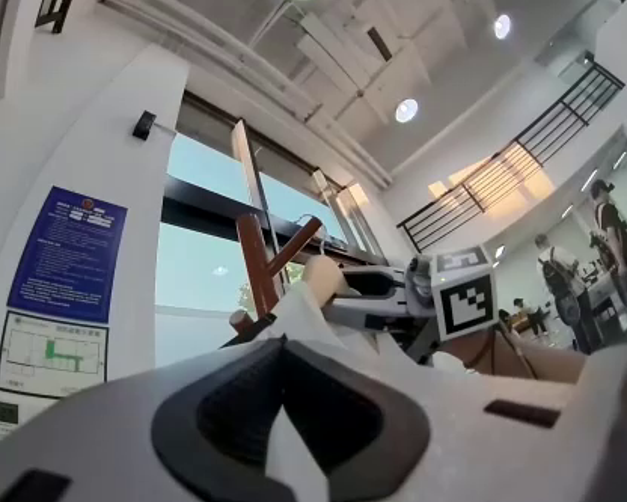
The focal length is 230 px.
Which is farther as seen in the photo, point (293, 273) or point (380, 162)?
point (380, 162)

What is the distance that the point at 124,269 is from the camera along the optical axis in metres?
0.607

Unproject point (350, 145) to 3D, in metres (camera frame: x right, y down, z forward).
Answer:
(0.768, -2.069, 4.240)

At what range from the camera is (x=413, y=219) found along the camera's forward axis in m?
5.018

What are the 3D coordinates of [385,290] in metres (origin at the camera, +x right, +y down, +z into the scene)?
(0.094, 0.052, 0.298)

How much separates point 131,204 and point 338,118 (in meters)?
4.681

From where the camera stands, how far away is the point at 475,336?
24.0 cm

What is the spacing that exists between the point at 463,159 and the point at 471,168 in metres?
0.276

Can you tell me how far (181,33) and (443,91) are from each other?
5578 millimetres

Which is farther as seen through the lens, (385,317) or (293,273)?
(293,273)

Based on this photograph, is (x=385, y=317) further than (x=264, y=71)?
No

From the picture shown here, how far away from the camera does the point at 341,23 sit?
99.27 inches

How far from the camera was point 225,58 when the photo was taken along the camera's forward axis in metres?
2.116

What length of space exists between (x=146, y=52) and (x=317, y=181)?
10.399 ft

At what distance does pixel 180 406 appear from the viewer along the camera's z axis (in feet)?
0.176

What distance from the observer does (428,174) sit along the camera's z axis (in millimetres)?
4903

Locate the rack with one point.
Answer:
[258,240]

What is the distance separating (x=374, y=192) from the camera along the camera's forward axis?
17.080 ft
